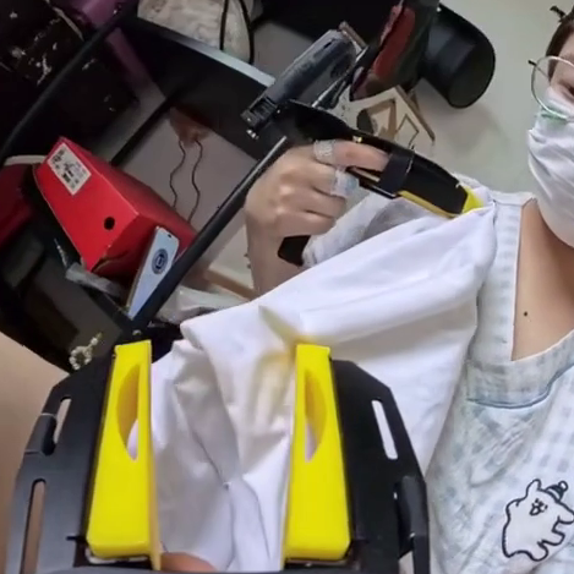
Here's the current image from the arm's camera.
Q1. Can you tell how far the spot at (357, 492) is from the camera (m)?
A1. 0.069 m

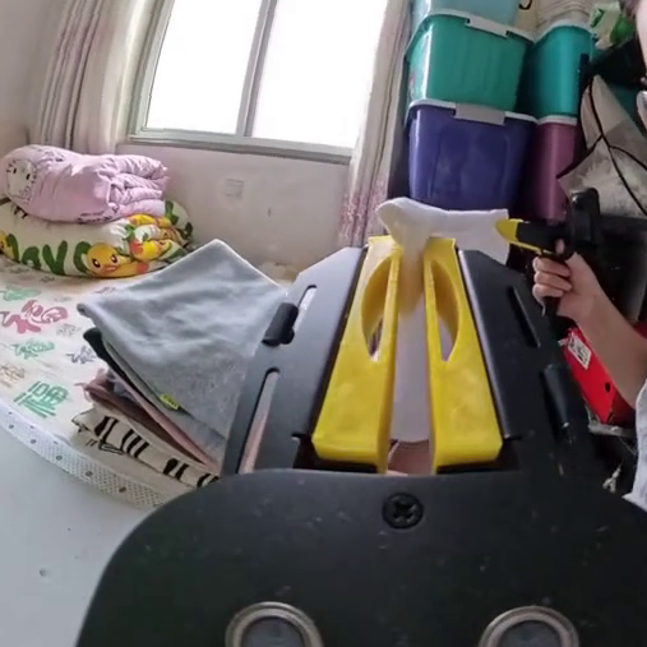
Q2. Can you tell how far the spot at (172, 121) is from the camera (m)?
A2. 1.967 m

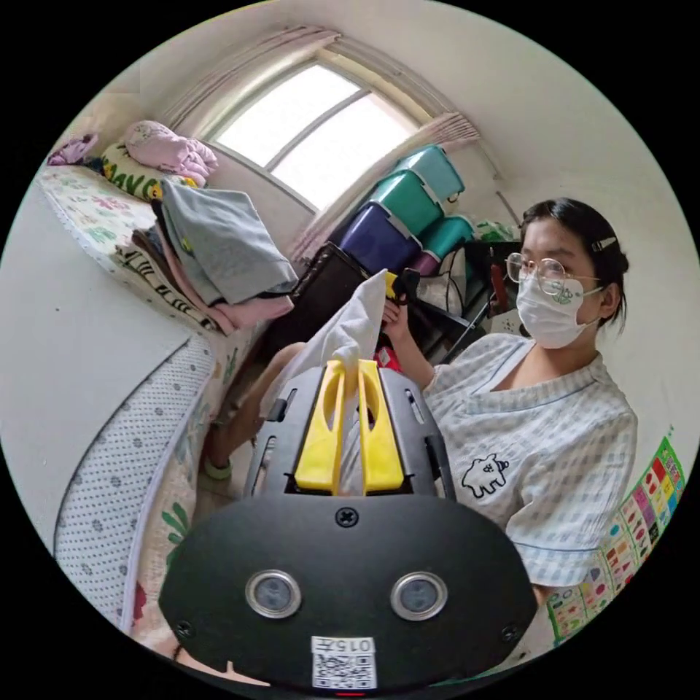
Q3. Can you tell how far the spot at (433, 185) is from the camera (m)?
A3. 1.018 m

